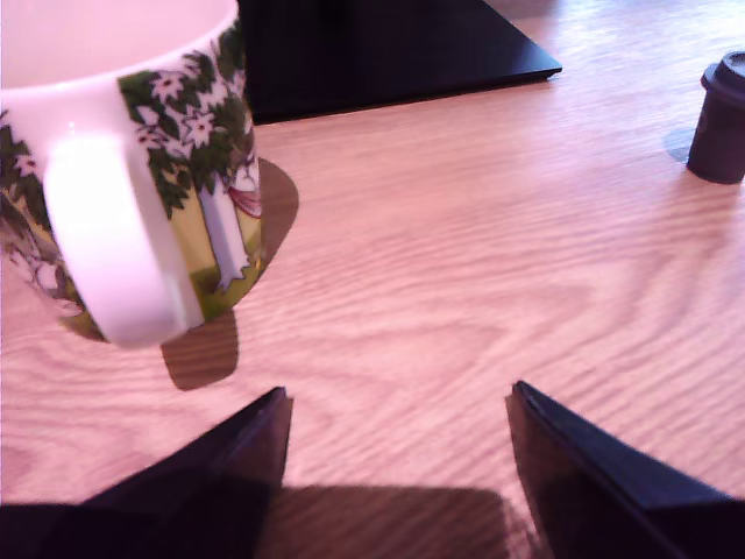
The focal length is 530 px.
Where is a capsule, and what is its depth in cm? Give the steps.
Pixel: (722, 120)
Opposite edges: (715, 63), (715, 182)
Size in pixels = 182 − 63 = 119 px
True size ≈ 4.5 cm
Depth = focal length × true size / size in pixels = 530 × 4.5 / 119 = 20.0 cm
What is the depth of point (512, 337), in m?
0.158
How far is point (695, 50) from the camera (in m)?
0.308
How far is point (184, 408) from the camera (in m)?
0.143
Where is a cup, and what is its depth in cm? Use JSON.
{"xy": [129, 176], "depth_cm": 10.4}
